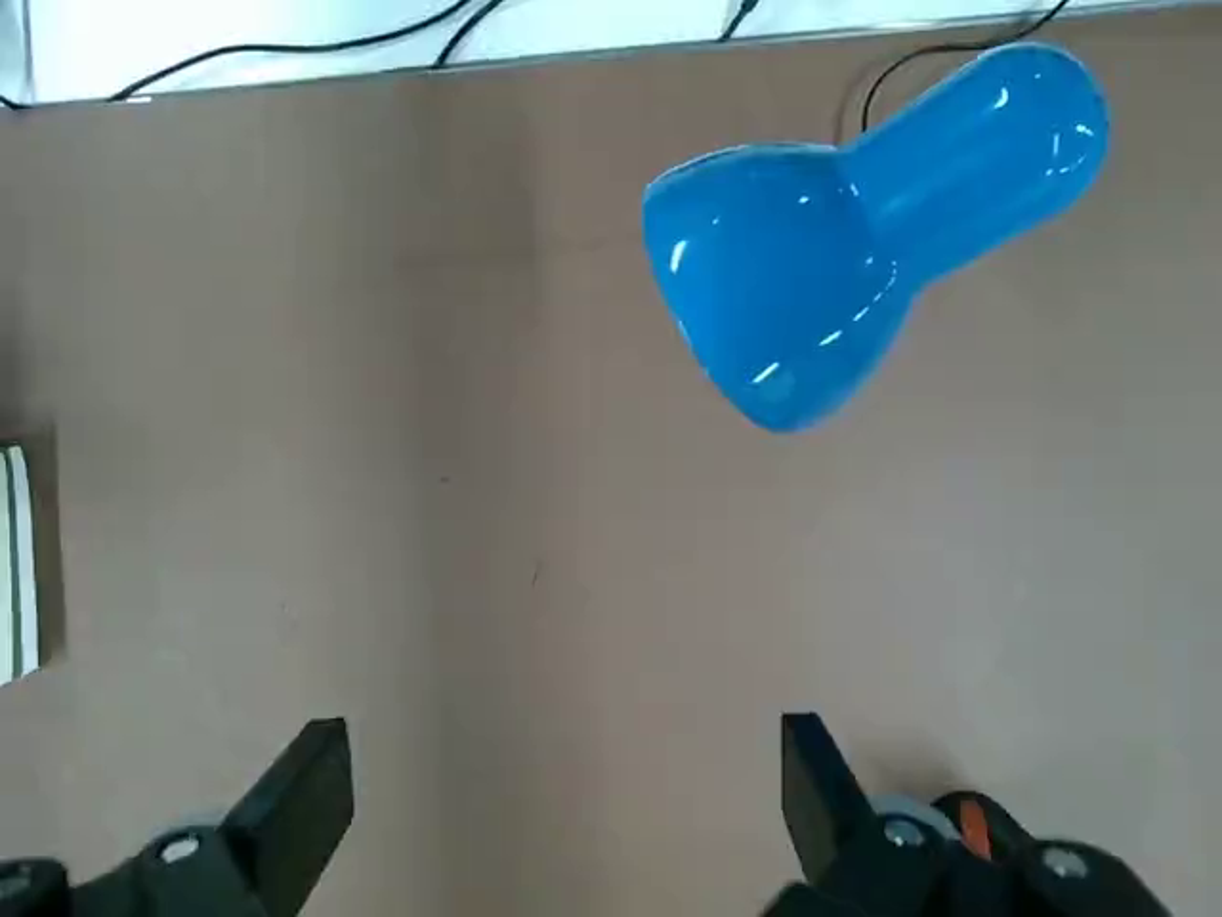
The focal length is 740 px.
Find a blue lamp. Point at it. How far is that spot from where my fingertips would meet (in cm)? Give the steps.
Where the fingertips would meet: at (573, 721), depth ~ 15.6 cm
Blue lamp: at (860, 230), depth ~ 23.1 cm
Forward = object depth - fingertip depth = 23.1 - 15.6 = 7.5 cm
Right of the fingertips ~ 8.6 cm
Down from the fingertips ~ -12.7 cm
Total distance = sqrt(forward**2 + right**2 + down**2) = sqrt(7.5**2 + 8.6**2 + (-12.7)**2) = 17.1 cm
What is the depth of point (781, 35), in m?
0.548
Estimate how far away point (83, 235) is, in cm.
54.9
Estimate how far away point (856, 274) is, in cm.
23.5
